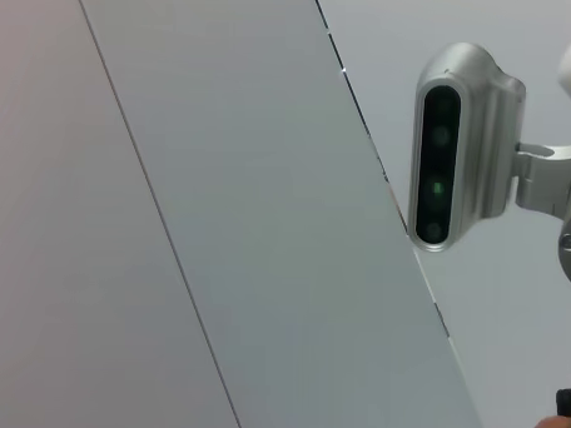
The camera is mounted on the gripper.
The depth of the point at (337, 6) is 89.5 cm.
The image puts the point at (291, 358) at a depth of 64.9 cm.
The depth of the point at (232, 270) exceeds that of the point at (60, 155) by 10.1 cm.
